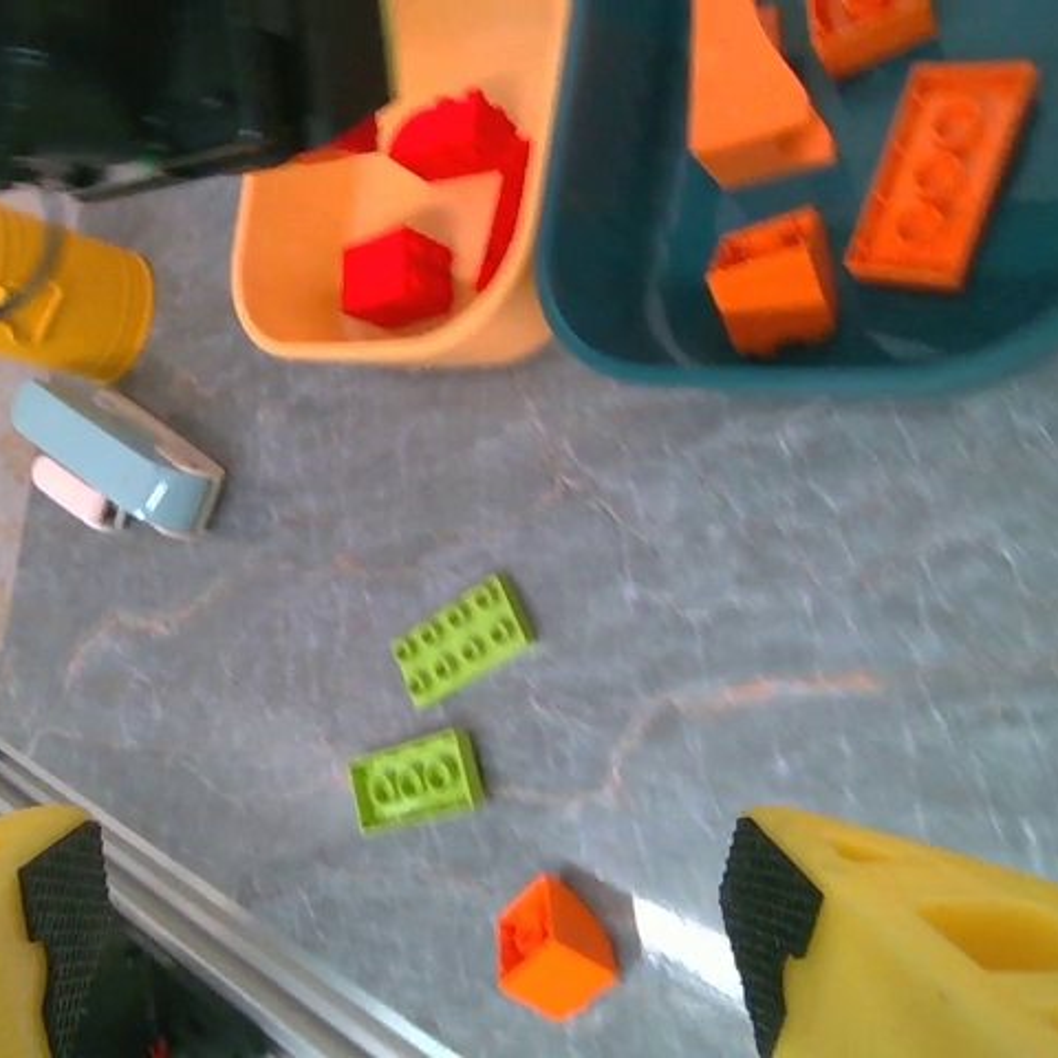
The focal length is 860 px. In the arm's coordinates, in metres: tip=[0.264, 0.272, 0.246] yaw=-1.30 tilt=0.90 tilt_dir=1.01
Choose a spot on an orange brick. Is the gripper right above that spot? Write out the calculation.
Orange brick: at (556, 948)
Where the gripper would land: (897, 724)
Gap right in the picture ≈ -0.107 m
Gap up in the picture ≈ -0.078 m
Picture right, in the arm's axes = (cos(yaw), sin(yaw)) = (cos(-1.30), sin(-1.30)) = (0.267, -0.964)
Picture up, in the arm's axes = (-sin(yaw), cos(yaw)) = (0.964, 0.267)
Move = gap right × picture right + gap up × picture up = -0.107 × (0.267, -0.964) + (-0.078) × (0.964, 0.267) = (-0.104, 0.082) m
New position = tip + move = (0.264, 0.272) + (-0.104, 0.082) = (0.160, 0.354) m
Distance to move = √((-0.104)² + 0.082²) = 0.132 m
Lined up (within 0.02 m)? 0.132 ≥ 0.02, so no
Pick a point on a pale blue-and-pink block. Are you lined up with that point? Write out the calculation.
Pale blue-and-pink block: at (115, 459)
Where the gripper would land: (897, 724)
Gap right in the picture ≈ -0.354 m
Gap up in the picture ≈ 0.129 m
Picture right, in the arm's axes = (cos(yaw), sin(yaw)) = (cos(-1.30), sin(-1.30)) = (0.267, -0.964)
Picture up, in the arm's axes = (-sin(yaw), cos(yaw)) = (0.964, 0.267)
Move = gap right × picture right + gap up × picture up = -0.354 × (0.267, -0.964) + 0.129 × (0.964, 0.267) = (0.030, 0.376) m
New position = tip + move = (0.264, 0.272) + (0.030, 0.376) = (0.294, 0.648) m
Distance to move = √(0.030² + 0.376²) = 0.377 m
Lined up (within 0.02 m)? 0.377 ≥ 0.02, so no
